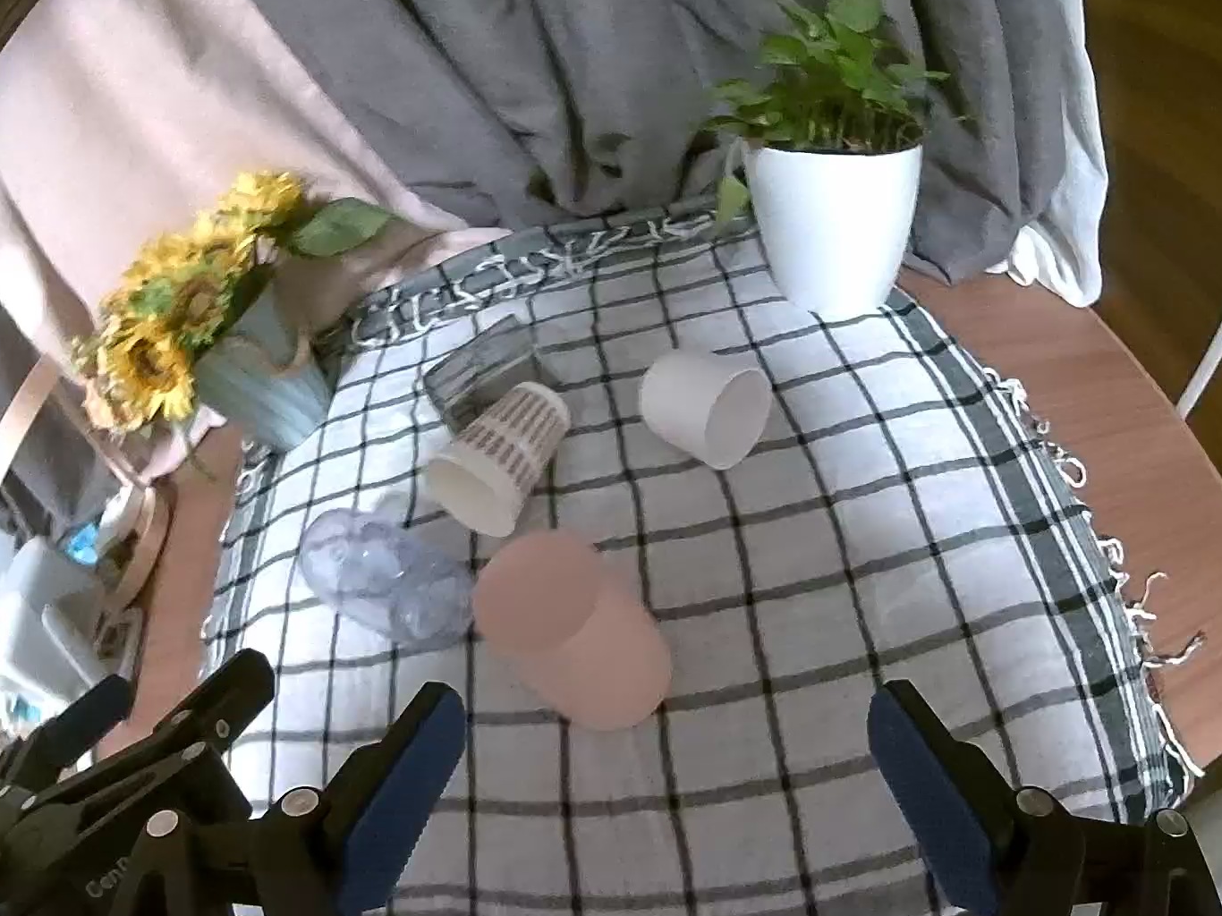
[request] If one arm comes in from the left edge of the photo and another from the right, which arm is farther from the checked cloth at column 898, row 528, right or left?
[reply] Left
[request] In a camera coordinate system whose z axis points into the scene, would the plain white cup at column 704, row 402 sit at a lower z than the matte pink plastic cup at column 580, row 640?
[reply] No
